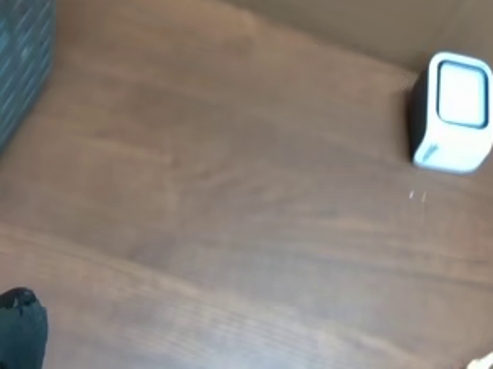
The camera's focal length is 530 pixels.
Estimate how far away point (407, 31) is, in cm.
72.5
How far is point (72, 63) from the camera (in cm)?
60.3
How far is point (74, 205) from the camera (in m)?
0.511
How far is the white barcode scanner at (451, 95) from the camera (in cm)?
66.0
